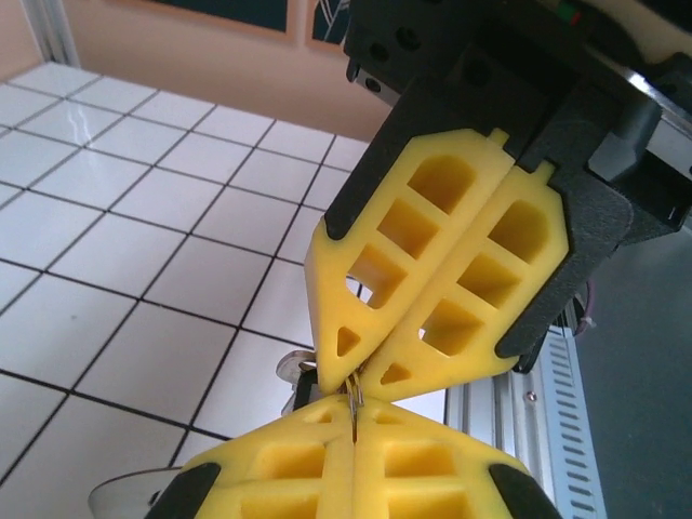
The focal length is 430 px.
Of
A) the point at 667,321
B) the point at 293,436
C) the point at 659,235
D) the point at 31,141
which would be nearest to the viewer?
the point at 293,436

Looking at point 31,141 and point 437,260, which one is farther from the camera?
point 31,141

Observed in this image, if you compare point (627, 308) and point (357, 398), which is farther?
point (627, 308)

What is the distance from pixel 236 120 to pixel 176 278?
333 millimetres

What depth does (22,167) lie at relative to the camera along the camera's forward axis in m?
0.512

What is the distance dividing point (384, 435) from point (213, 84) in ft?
2.544

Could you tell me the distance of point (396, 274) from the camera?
90mm

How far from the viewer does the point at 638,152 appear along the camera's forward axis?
84 mm

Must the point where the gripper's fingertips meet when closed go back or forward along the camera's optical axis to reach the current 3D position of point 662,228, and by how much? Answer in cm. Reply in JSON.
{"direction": "forward", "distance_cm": 1.7}

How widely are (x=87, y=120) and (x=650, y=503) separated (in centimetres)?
77.3

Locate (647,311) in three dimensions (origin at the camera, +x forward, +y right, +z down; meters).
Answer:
(0.496, 0.355, 0.059)

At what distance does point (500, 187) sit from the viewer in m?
0.086

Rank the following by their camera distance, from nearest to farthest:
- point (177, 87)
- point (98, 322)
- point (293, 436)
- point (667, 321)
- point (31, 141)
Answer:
point (293, 436) → point (98, 322) → point (667, 321) → point (31, 141) → point (177, 87)

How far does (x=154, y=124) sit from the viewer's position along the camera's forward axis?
0.619 meters

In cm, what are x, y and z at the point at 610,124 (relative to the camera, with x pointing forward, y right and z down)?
(8.4, 5.3, -2.7)

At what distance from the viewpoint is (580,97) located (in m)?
0.083

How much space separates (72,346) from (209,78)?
1.744 ft

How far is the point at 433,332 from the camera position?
105 millimetres

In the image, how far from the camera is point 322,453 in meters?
0.070

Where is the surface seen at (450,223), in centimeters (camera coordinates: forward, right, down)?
(8.6, 2.1, -0.8)

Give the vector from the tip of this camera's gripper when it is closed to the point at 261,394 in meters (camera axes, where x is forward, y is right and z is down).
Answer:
(0.264, -0.071, 0.077)

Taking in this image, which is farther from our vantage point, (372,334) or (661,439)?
(661,439)

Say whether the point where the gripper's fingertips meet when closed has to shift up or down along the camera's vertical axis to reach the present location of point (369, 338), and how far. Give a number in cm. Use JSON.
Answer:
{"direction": "up", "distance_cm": 1.8}

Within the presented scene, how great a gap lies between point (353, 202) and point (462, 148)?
24 mm

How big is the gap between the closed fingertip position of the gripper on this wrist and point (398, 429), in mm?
21

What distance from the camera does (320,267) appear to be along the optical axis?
88 mm

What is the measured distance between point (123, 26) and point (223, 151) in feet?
1.077
